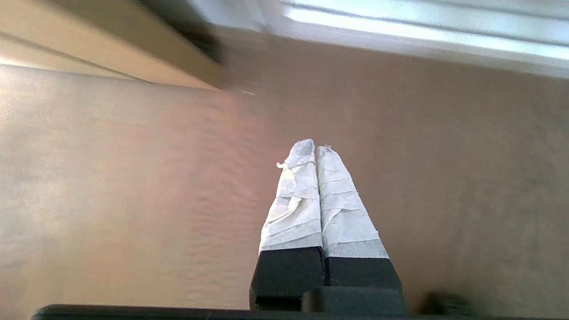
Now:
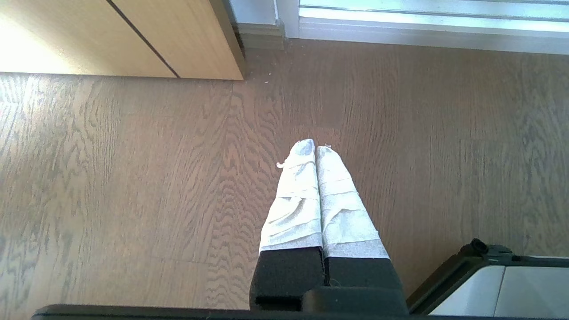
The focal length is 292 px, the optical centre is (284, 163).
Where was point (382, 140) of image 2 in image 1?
[371, 171]
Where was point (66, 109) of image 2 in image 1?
[27, 107]
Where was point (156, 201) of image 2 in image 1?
[132, 216]
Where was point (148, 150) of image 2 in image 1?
[120, 163]
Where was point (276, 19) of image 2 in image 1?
[257, 22]
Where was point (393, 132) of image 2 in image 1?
[384, 163]
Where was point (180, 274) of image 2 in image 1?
[159, 286]
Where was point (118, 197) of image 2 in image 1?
[93, 209]
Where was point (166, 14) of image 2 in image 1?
[109, 56]
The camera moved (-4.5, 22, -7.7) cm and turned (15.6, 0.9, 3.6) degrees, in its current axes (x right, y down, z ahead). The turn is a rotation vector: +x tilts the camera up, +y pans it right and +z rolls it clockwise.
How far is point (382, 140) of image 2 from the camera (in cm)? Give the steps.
Match in image 1: (371, 171)
Lens distortion: small
Corrected for the turn = (371, 171) rotated by (-15.6, -0.9, -3.6) degrees = (373, 247)
Disparity in y = 247 − 140 = 107 px
Pixels from centre = 247 − 163 = 84 px
Depth = (focal length × move down − pixels from centre × move ahead) ÷ disparity = (292 × 22 − 84 × (-7.7)) ÷ 107 = (6424 − (-646.8)) ÷ 107 = 7070.8 ÷ 107 = 66.1 cm
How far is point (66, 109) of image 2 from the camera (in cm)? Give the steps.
Match in image 1: (27, 107)
Lens distortion: small
Corrected for the turn = (27, 107) rotated by (-15.6, -0.9, -3.6) degrees = (20, 203)
Disparity in y = 203 − 109 = 94 px
Pixels from centre = 203 − 163 = 40 px
Depth = (focal length × move down − pixels from centre × move ahead) ÷ disparity = (292 × 22 − 40 × (-7.7)) ÷ 94 = (6424 − (-308)) ÷ 94 = 6732 ÷ 94 = 71.6 cm
